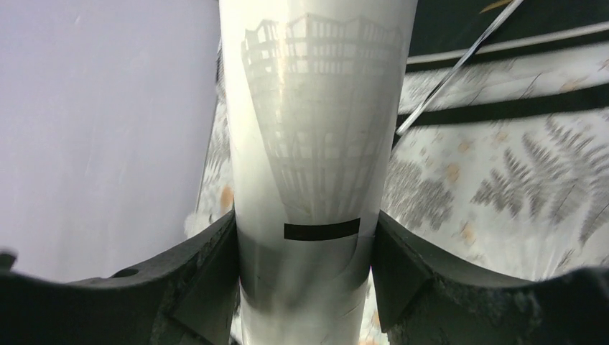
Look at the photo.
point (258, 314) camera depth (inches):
4.6
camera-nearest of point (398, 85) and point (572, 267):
point (398, 85)
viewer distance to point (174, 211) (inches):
30.8
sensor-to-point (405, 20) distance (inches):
3.2
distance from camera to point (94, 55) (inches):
24.9
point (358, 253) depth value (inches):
4.2
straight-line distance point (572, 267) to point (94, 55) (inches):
32.1
